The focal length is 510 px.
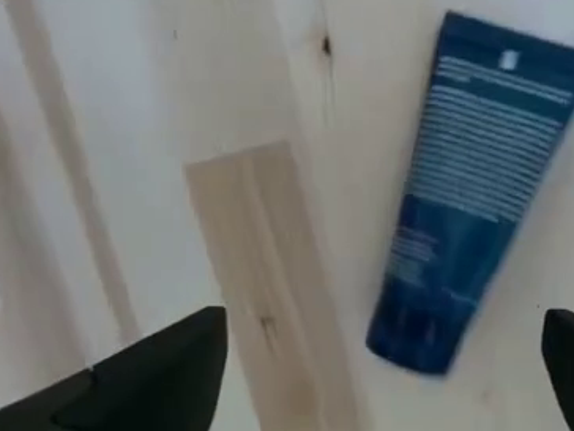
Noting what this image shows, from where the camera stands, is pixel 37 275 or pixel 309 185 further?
pixel 37 275

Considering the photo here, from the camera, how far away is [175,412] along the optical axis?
0.08 m

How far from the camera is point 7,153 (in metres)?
0.20

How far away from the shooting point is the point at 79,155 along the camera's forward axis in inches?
7.56

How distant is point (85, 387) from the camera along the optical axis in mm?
71

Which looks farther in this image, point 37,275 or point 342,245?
point 37,275

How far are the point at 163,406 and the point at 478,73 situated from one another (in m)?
0.13

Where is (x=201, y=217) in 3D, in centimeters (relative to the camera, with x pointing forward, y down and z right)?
(18.7, 0.1, -3.0)

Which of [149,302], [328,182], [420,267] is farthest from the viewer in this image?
[149,302]

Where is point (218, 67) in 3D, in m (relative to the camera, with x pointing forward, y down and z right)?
(0.175, -0.049, -0.022)

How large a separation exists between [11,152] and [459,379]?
0.18m

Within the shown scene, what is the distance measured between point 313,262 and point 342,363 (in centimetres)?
4.0

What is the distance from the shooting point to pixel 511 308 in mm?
169

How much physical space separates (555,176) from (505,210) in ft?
0.08

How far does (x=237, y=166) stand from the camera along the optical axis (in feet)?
0.59

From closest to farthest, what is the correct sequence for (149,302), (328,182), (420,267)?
(420,267)
(328,182)
(149,302)

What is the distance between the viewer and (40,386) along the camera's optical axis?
217 mm

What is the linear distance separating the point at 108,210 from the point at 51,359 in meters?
0.07

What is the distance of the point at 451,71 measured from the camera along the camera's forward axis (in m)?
0.15

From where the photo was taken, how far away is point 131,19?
0.18 meters

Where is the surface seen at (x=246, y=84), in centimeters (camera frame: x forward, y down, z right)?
(17.4, -4.3, -1.3)

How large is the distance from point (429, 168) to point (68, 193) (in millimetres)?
131

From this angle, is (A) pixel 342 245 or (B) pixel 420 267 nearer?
(B) pixel 420 267
